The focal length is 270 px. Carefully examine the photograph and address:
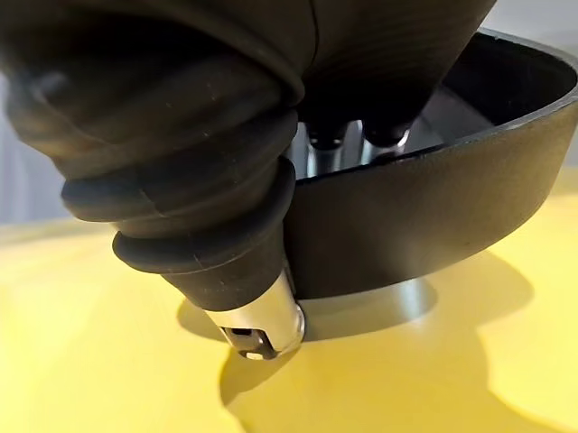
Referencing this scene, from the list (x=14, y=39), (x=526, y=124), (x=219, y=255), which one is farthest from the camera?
(x=526, y=124)

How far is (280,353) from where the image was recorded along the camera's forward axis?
96 mm

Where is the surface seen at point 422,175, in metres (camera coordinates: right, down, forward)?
(0.037, -0.014, 0.072)

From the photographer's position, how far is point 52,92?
0.124 ft

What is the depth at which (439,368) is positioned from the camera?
3.49 inches

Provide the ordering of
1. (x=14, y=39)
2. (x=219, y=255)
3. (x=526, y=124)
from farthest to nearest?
1. (x=526, y=124)
2. (x=219, y=255)
3. (x=14, y=39)

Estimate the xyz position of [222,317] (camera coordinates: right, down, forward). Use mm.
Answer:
(-17, 26, 79)

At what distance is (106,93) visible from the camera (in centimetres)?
3.8

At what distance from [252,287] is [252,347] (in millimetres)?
33

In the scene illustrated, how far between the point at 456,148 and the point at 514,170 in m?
0.028

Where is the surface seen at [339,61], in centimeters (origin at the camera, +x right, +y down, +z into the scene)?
(1.3, -3.9, 6.3)

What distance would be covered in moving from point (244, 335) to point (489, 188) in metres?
0.088

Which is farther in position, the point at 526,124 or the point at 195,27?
the point at 526,124

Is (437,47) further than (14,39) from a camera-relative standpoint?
Yes

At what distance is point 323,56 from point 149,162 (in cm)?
4.4

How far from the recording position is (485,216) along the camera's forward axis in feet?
0.297

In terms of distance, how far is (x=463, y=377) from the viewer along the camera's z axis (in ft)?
0.280

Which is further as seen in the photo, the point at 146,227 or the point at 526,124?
the point at 526,124

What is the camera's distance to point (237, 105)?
0.152ft

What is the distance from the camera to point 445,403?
79mm

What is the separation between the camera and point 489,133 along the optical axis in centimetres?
7.1

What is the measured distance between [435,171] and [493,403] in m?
0.068
